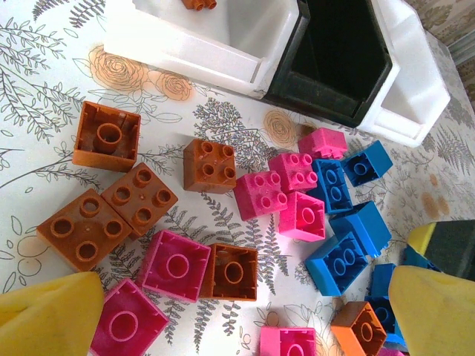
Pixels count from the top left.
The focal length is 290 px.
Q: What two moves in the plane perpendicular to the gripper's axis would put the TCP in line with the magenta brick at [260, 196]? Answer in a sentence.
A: It's 0.012 metres right and 0.032 metres down in the gripper's frame.
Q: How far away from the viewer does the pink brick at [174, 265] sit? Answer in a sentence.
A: It's 0.164 metres away.
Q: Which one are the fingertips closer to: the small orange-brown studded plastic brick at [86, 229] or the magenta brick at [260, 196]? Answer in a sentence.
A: It's the small orange-brown studded plastic brick.
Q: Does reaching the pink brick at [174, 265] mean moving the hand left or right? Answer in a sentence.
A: I'm going with left.
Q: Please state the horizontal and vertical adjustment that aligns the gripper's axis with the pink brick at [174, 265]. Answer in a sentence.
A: Aligning the claw with the pink brick at [174, 265] in the gripper's frame takes 0.039 metres left and 0.044 metres down.
